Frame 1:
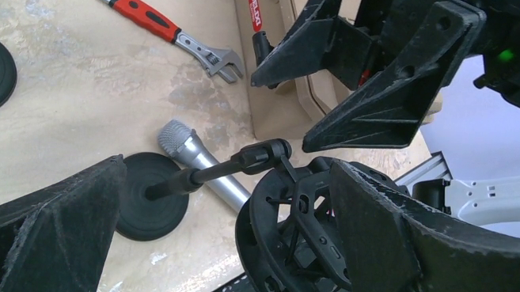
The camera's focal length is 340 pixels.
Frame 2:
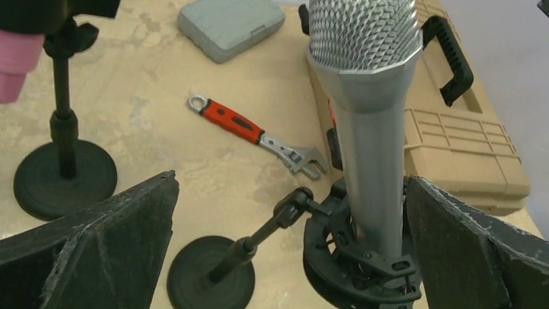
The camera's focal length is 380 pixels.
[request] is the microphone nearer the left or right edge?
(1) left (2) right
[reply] (2)
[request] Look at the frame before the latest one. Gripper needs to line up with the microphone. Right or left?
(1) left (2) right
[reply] (1)
